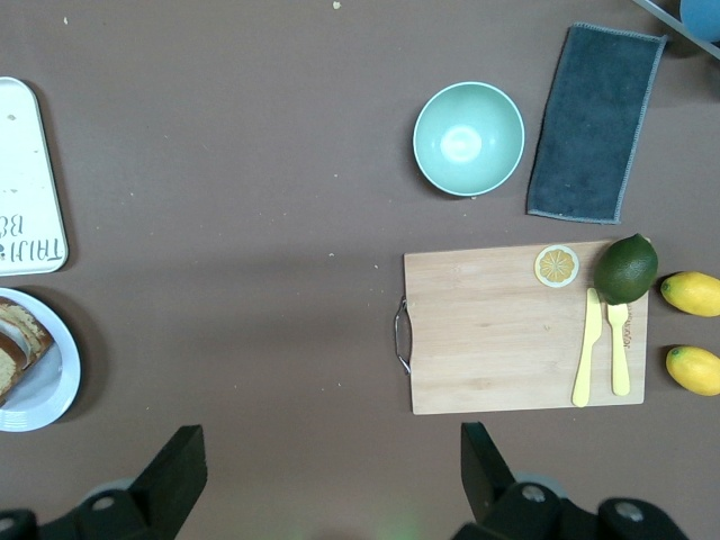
Q1. What's the depth of the surface at (476, 243) in this frame? Measure in millimeters. Roughly is fine. Tell me briefly.
A1. Somewhere near 598 mm.

Q2. What's the depth of the surface at (658, 317) in this frame? Measure in millimeters. Roughly is fine. Tell me briefly.
A2. Somewhere near 603 mm.

Q3. What's the depth of the surface at (546, 396) in this frame? Measure in millimeters. Roughly is fine. Tell me briefly.
A3. Somewhere near 621 mm.

Q4. What's the depth of the surface at (555, 359) in this frame? Measure in millimeters. Roughly is fine. Tell me briefly.
A4. Somewhere near 611 mm.

Q5. What's the depth of the surface at (144, 246) in this frame? Measure in millimeters. Roughly is fine. Tell me briefly.
A5. Somewhere near 621 mm.

Q6. What's the depth of the surface at (87, 423) in this frame? Measure in millimeters. Roughly is fine. Tell me briefly.
A6. Somewhere near 675 mm.

Q7. Measure how far the surface at (555, 359) and the surface at (476, 243) are from each other. Measure in millimeters. Roughly is fine. Tell me briefly.
A7. Somewhere around 200 mm.

